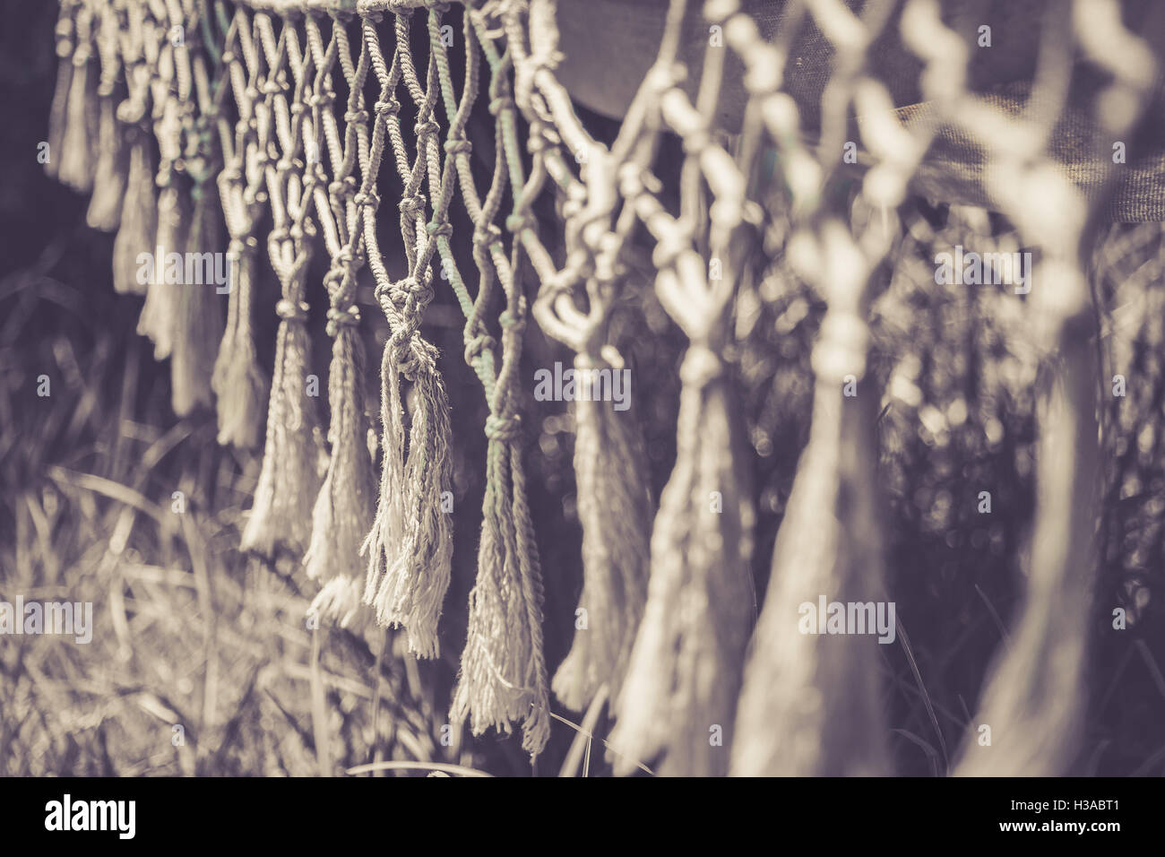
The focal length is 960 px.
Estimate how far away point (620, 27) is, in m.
0.329
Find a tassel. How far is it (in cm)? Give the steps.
Location: (1057, 558)
Opposite edges: (1029, 774), (1071, 241)
Size in pixels = √((1071 - 1029)² + (774 - 241)²) = 535 px
Actual size ≈ 13.0 cm
Depth = focal length × actual size / size in pixels = 960 × 13.0 / 535 = 23.3 cm
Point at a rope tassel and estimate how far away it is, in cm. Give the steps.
Location: (808, 573)
Opposite edges: (802, 775), (850, 314)
Size in pixels = √((850 - 802)² + (775 - 314)²) = 463 px
Actual size ≈ 11.7 cm
Depth = focal length × actual size / size in pixels = 960 × 11.7 / 463 = 24.3 cm
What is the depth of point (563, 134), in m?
0.299
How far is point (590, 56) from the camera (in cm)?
34.7
